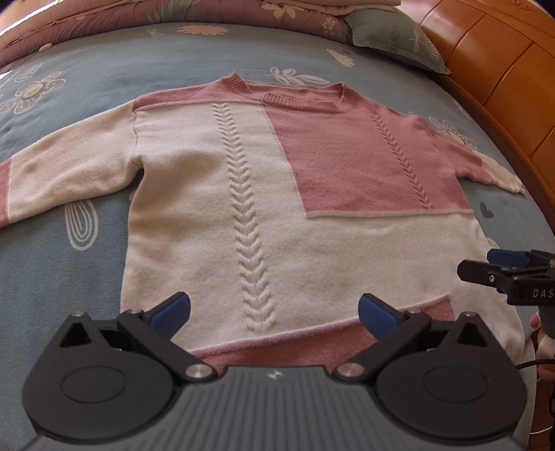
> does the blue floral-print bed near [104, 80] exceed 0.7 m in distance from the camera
No.
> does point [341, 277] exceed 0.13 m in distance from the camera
Yes.
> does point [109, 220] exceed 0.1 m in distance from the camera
Yes.
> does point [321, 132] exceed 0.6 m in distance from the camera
No.
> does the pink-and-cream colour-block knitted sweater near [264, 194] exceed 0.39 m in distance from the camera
No.
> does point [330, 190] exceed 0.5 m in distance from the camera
No.
